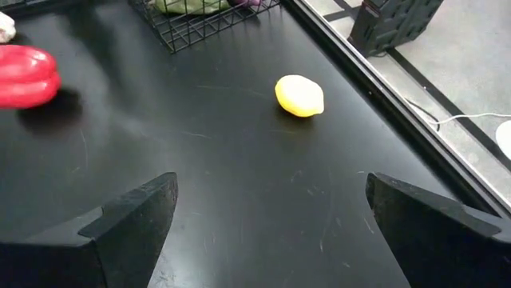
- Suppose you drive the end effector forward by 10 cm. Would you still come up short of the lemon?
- yep
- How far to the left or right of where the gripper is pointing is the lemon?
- right: 4.6 cm
